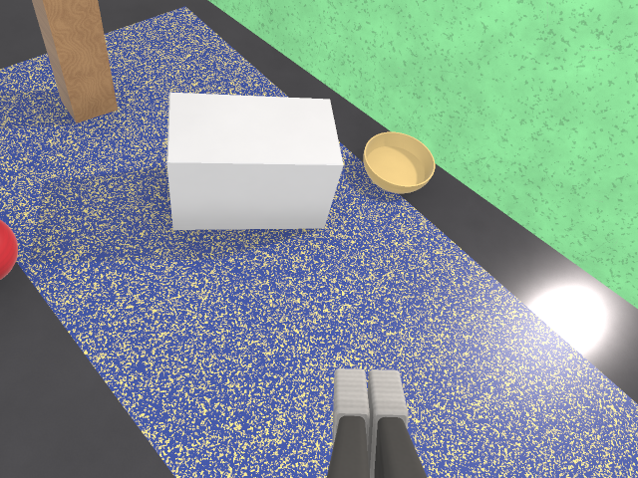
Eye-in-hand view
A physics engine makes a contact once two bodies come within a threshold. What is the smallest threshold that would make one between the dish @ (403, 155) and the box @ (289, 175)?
Approximately 4.2 centimetres.
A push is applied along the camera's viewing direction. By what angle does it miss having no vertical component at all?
Approximately 54 degrees.
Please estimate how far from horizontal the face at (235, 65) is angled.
Approximately 0 degrees.
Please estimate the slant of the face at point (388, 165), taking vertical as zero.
Approximately 90 degrees.
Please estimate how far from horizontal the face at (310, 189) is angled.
Approximately 90 degrees.
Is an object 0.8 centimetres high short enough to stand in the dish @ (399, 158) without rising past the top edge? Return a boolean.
True
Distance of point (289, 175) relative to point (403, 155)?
Approximately 15.8 centimetres.
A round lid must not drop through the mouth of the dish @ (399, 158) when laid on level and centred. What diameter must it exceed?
Approximately 6.2 centimetres.
